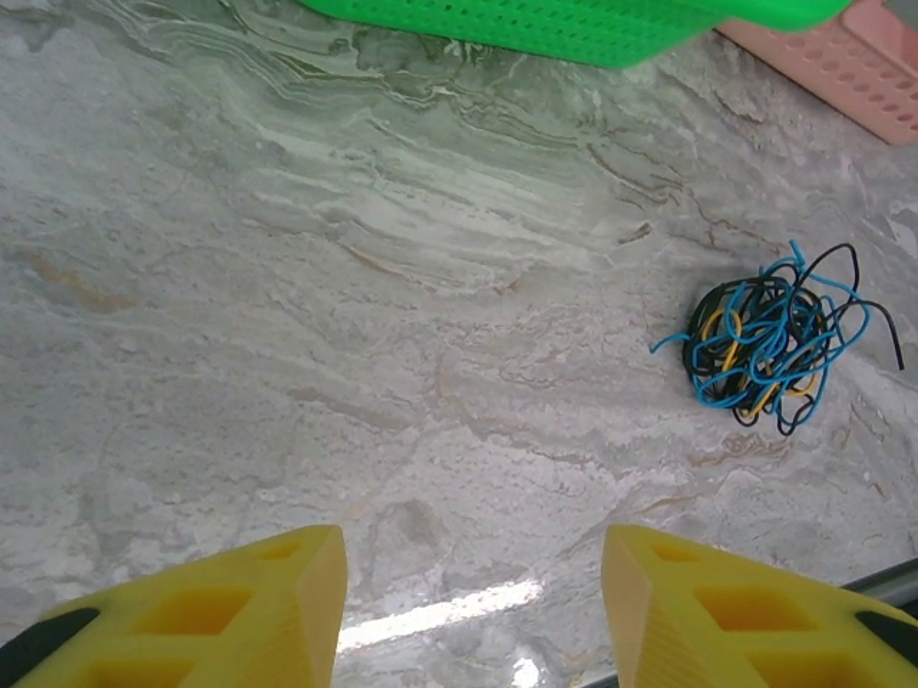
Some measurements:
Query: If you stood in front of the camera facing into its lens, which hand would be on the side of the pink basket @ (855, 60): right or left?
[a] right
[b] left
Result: b
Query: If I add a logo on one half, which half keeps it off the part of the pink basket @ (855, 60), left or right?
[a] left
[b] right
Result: a
